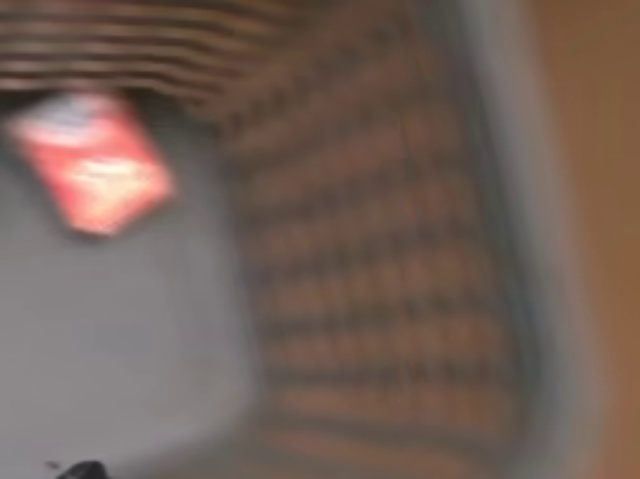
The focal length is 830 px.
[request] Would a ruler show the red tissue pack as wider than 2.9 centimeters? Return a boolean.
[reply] true
